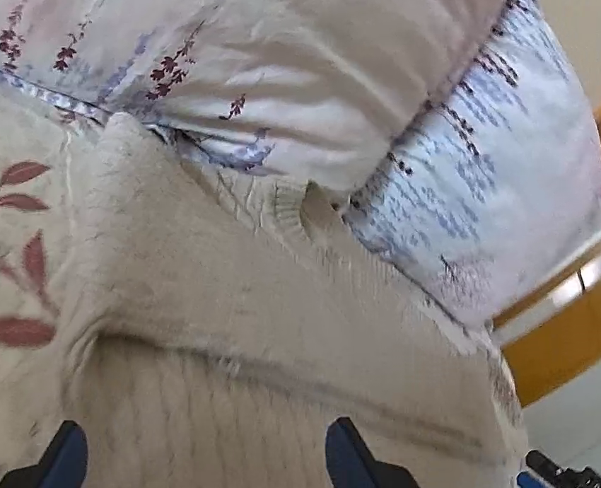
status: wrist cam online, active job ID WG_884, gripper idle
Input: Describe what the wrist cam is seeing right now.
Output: A beige knit garment is lying folded on a bed with a leaf-patterned cover. Pillows with a floral print sit behind it, and there's some orange-brown wood off to the right. Dark gripper fingertips show along the bottom edge.
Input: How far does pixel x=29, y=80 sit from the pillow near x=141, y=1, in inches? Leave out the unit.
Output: 4
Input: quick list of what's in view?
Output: Knit garment, pillows, patterned bed cover, wood furniture, gripper fingers.
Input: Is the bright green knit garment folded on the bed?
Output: It's folded there, but it's beige.
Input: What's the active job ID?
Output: The active job ID is WG_884.
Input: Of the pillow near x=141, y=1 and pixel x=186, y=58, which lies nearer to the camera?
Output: pillow near x=141, y=1
